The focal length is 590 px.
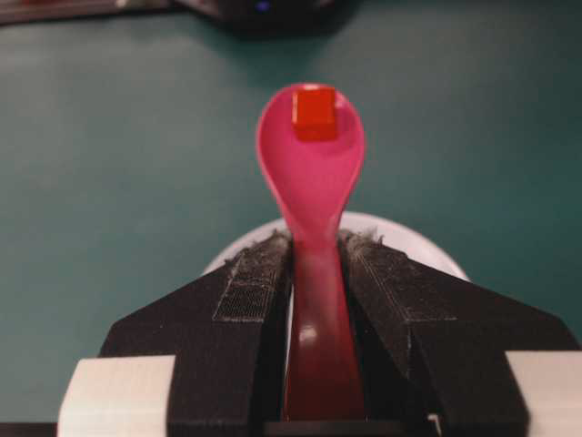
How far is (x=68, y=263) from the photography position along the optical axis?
417mm

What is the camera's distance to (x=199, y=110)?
1.720ft

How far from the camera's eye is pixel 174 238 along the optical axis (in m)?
0.429

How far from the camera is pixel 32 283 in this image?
1.335 ft

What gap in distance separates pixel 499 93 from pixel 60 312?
0.401 meters

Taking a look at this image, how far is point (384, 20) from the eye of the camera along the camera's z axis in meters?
0.607

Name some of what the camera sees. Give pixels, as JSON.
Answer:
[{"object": "spoon", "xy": [313, 181]}, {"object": "red block", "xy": [315, 113]}]

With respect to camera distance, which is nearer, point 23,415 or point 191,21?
point 23,415

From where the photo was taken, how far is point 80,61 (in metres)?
0.581

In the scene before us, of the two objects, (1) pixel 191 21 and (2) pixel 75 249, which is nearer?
(2) pixel 75 249

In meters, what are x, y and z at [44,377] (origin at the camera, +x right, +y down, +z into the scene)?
(-0.148, 0.092, 0.360)

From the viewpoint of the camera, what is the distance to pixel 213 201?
0.452 metres

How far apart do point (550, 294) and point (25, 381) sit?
0.335 metres

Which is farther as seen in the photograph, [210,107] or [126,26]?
[126,26]

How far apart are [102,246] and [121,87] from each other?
19.1 cm

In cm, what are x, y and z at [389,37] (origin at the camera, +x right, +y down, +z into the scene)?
(10.1, -18.7, 58.5)

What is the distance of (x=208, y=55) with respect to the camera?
1.902ft

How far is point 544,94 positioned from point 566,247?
0.569 ft
